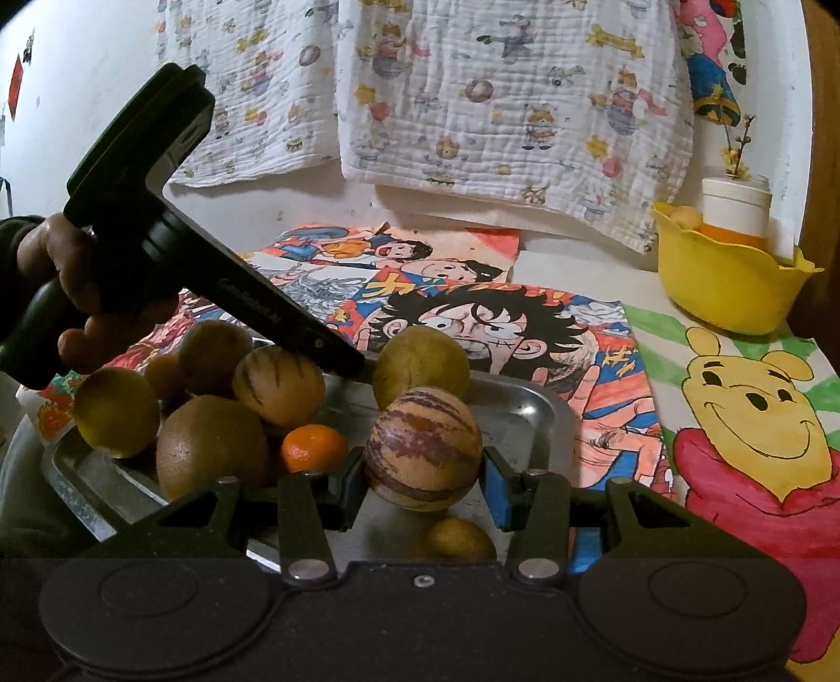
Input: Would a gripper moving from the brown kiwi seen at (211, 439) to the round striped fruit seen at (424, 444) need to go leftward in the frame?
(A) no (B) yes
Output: A
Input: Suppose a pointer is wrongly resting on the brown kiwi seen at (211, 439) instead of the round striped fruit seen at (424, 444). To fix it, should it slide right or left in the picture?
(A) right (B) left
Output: A
